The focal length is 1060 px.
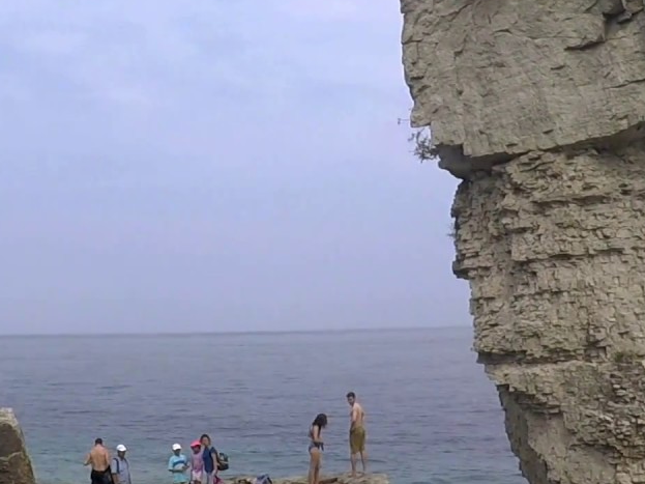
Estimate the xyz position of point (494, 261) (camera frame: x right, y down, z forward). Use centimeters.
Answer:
(244, 27, 1531)

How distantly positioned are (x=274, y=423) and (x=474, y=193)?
34826mm

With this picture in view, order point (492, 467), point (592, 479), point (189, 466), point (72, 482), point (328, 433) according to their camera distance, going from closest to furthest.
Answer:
point (592, 479) < point (189, 466) < point (72, 482) < point (492, 467) < point (328, 433)

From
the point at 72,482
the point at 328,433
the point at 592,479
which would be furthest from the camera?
the point at 328,433

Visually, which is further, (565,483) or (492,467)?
(492,467)

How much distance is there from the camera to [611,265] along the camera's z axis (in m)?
14.0

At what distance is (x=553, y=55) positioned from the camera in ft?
46.5

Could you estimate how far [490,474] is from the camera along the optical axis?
112 ft

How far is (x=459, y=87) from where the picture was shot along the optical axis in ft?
49.3

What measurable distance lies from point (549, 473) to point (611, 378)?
1.64 metres

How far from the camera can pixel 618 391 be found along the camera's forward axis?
13727mm

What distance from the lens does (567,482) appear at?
46.7 ft

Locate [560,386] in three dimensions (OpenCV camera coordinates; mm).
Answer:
(3105, 1876, 14206)

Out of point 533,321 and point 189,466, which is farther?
point 189,466

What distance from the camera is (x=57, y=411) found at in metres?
56.2

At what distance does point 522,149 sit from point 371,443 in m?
29.3

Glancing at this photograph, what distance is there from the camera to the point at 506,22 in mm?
14536

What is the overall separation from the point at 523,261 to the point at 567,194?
3.63 feet

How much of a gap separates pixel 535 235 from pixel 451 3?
11.5 feet

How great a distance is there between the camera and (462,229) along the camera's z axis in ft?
52.3

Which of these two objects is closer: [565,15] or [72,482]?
[565,15]

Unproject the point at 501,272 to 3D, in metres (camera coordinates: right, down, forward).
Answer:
(2.52, 0.42, 15.18)

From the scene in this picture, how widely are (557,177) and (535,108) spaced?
98 cm
